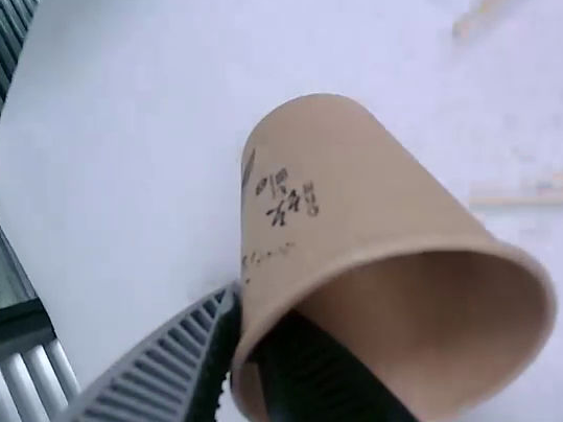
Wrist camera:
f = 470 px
Operator: Depth order question: does point column 464, row 59 come after point column 19, row 305 going away from the camera? Answer yes or no.
Robot: no
Operator: What's nearer the camera in this picture, point column 530, row 187 or point column 292, row 39? Tell me briefly.
Robot: Closer: point column 530, row 187
Operator: What distance separates point column 299, row 36 from the camera? Tell me briefly.
Robot: Estimated at 25.2 cm.
Operator: Which is closer: point column 27, row 148, point column 184, row 266? Tell me briefly.
Robot: Point column 184, row 266 sits closer.
Operator: Using depth, how far is point column 292, row 39 from point column 464, row 59? Tell me briefly.
Robot: About 9.0 cm apart.
Operator: Could you work out the distance between point column 27, row 148 and point column 19, row 305? Tell me briefly.
Robot: Around 16.4 cm, point to point.
Operator: how far point column 184, row 266 from point column 299, row 36
Tell me briefly.
Robot: 18.0 cm or so.
